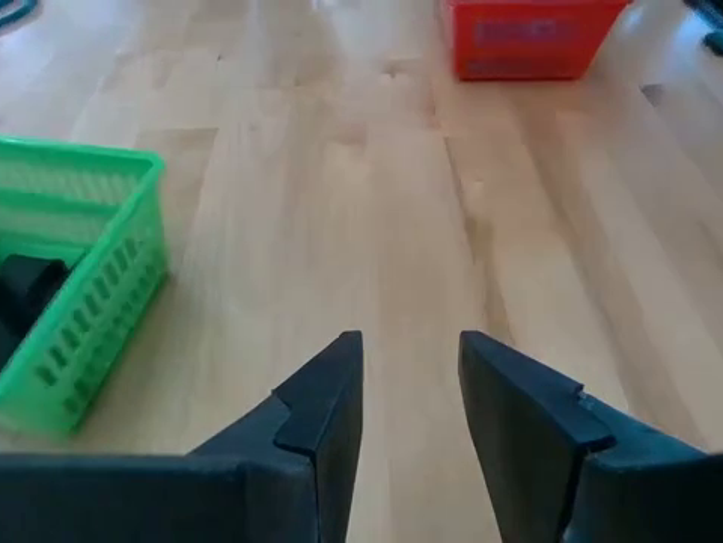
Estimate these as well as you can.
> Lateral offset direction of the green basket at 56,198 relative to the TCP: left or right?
Left, I think.
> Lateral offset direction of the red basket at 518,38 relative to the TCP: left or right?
Right, I think.
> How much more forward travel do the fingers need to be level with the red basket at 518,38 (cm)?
Approx. 24.3 centimetres.
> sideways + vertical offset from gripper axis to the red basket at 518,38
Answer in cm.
It's 8.5 centimetres right and 9.2 centimetres up in the gripper's frame.
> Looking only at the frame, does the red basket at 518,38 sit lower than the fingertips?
No.
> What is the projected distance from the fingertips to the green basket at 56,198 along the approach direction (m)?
0.116 metres.
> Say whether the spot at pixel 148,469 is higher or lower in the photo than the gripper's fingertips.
In the photo, the spot at pixel 148,469 appears lower than the gripper's fingertips.
